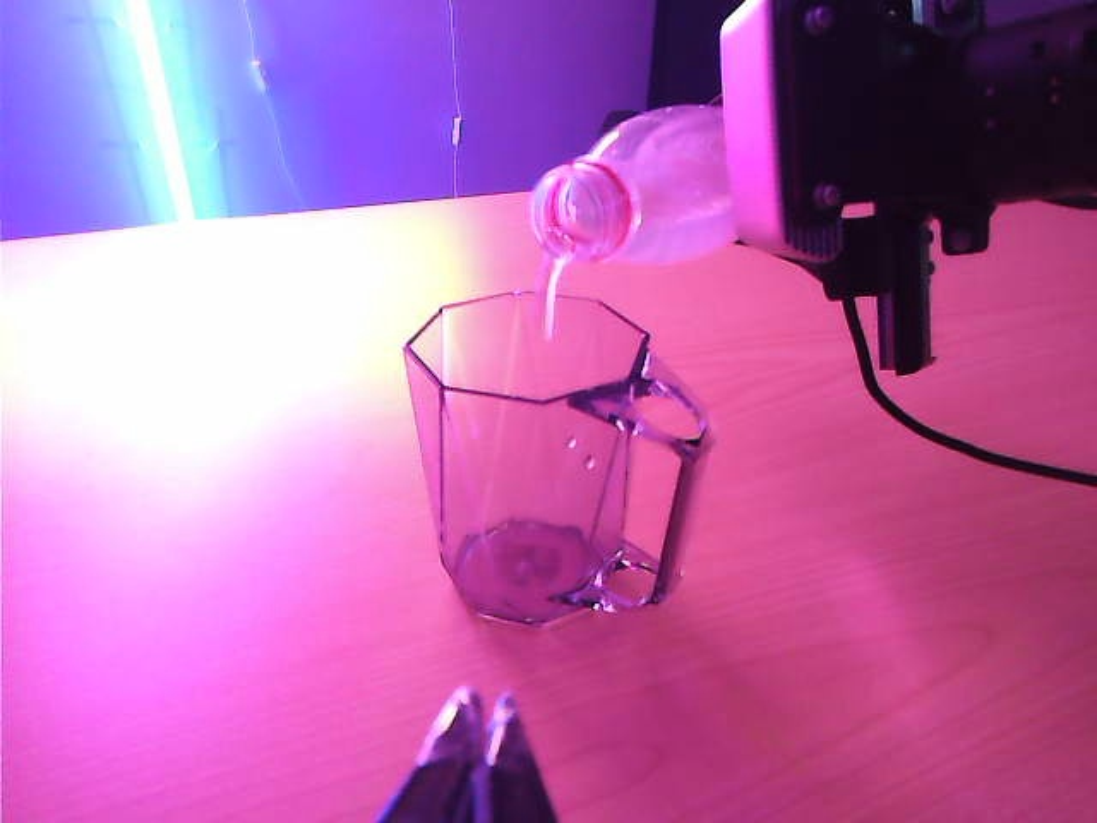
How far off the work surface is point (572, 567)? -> about 0.029 meters
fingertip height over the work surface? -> about 0.137 meters
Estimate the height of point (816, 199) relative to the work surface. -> about 0.152 meters
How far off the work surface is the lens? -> about 0.220 meters
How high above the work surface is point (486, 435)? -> about 0.087 meters
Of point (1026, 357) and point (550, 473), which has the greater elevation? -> point (550, 473)
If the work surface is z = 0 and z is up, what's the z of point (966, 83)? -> about 0.182 meters
